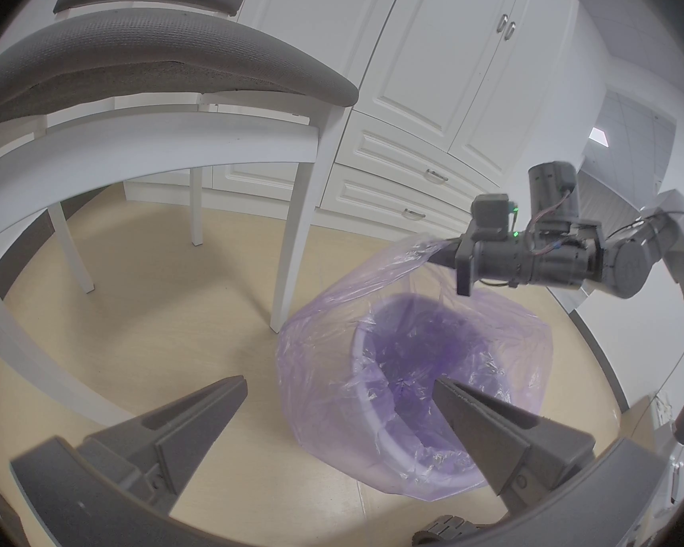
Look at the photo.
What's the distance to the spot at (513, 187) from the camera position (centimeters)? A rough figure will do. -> approx. 86 cm
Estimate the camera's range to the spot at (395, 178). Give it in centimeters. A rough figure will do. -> approx. 72 cm
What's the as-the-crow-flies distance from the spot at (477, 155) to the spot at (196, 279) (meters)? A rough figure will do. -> approx. 1.08 m
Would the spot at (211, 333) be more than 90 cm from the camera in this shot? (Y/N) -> N
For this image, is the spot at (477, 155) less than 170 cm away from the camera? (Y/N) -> Y
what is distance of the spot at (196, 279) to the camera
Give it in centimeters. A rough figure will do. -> approx. 45 cm
